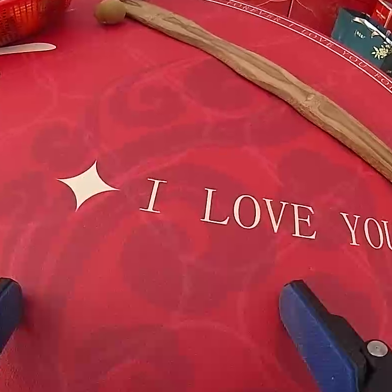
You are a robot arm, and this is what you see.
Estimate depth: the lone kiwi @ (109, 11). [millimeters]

About 223 mm.

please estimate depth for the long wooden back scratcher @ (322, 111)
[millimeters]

About 181 mm.

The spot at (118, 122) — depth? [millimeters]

About 164 mm.

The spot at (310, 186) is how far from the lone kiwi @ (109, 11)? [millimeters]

About 212 mm.

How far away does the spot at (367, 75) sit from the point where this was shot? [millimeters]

About 246 mm.

